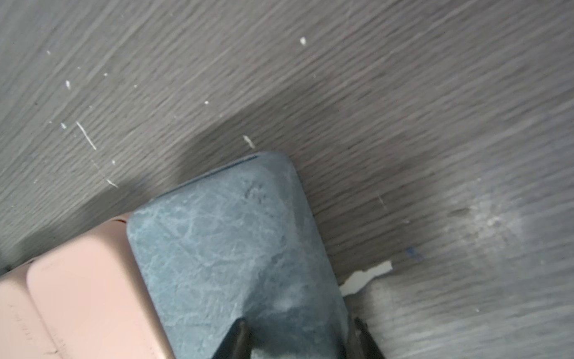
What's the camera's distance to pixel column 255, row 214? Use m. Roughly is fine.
0.08 m
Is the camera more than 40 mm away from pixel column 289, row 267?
yes
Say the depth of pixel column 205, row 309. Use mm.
96 mm
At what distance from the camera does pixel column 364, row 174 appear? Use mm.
103 mm
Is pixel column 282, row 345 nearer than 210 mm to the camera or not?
yes
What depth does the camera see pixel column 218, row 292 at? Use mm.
93 mm
